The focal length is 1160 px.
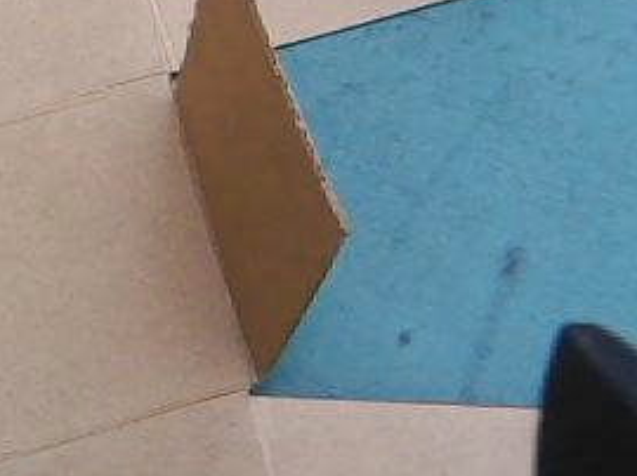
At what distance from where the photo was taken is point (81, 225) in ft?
1.113

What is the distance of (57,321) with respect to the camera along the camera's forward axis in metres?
0.333

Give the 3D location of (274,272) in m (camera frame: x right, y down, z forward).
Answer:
(-0.011, 0.008, 0.294)

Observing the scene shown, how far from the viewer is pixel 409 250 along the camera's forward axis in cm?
34.5

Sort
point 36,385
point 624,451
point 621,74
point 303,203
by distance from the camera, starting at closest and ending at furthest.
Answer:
point 624,451 < point 303,203 < point 36,385 < point 621,74

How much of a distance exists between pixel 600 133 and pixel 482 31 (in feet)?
0.150

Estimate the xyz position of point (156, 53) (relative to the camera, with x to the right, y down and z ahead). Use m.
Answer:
(-0.049, -0.056, 0.351)

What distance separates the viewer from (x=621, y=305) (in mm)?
346

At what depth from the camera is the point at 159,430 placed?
0.330 meters

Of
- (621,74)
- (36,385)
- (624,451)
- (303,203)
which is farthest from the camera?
(621,74)

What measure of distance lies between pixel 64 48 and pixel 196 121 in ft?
0.175

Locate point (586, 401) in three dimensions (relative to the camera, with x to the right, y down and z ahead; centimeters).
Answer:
(2.4, 1.5, 11.4)

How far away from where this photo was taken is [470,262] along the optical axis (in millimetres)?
346

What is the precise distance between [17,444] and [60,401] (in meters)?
0.016

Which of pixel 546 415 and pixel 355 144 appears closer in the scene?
pixel 546 415

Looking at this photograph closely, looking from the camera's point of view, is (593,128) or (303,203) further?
(593,128)

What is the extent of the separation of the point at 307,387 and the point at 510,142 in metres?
0.094

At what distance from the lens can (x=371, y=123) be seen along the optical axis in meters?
0.352

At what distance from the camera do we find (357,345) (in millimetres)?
339

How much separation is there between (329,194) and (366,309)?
0.104m

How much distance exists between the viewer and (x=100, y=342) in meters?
0.333

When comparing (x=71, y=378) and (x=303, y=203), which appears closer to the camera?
(x=303, y=203)
